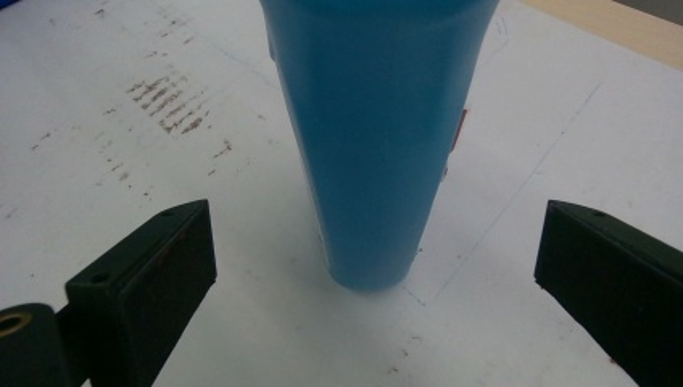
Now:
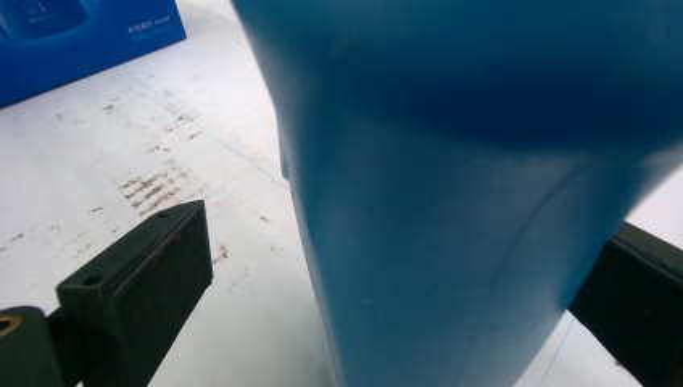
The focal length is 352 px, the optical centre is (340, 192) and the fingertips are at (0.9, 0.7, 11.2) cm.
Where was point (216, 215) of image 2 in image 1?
[217, 115]
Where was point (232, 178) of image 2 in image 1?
[230, 80]
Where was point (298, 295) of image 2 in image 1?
[293, 179]
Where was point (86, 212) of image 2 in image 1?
[101, 113]
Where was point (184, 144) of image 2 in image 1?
[181, 49]
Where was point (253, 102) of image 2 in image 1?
[242, 4]
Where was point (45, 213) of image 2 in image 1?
[63, 115]
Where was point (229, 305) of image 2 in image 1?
[236, 188]
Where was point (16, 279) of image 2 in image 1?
[54, 171]
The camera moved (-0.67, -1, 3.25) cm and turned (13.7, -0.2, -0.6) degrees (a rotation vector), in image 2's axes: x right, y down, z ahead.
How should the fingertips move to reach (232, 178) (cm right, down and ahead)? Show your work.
Match in image 1: (230, 80)
Lens distortion: small
Corrected for the turn = (230, 80) rotated by (-13.7, 0.2, 0.6) degrees = (237, 167)
Parallax in y = 167 - 178 = -11 px
Pixels from centre = 167 - 192 = -25 px
Depth = (focal length × move down - pixels from centre × move ahead) / parallax = (352 × (-1) - (-25) × 3.25) / (-11) = (-352 - (-81.25)) / (-11) = -270.75 / (-11) = 24.6 cm
Right of the camera = (x - centre x) × depth / focal length = (232 - 340) × 24.6 / 352 = -7.5 cm
Down from the camera = (y - centre y) × depth / focal length = (178 - 192) × 24.6 / 352 = -1.0 cm
Offset = (right, down, depth) - fingertips = (-7.5, -1.0, 24.6) - (0.9, 0.7, 11.2) = (-8.4, -1.7, 13.4) cm
Between the fingers? no
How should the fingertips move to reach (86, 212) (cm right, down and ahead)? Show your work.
Match in image 1: (101, 113)
Lens distortion: small
Corrected for the turn = (101, 113) rotated by (-13.7, 0.2, 0.6) degrees = (109, 196)
Parallax in x = 109 - 86 = 23 px
Pixels from centre = 109 - 340 = -231 px
Depth = (focal length × move right - pixels from centre × move ahead) / parallax = (352 × (-0.67) - (-231) × 3.25) / 23 = (-235.84 - (-750.75)) / 23 = 514.91 / 23 = 22.4 cm
Right of the camera ≈ -16.4 cm
Down from the camera ≈ 1.2 cm
Offset = (right, down, depth) - fingertips = (-16.4, 1.2, 22.4) - (0.9, 0.7, 11.2) = (-17.3, 0.5, 11.2) cm
Between the fingers? no
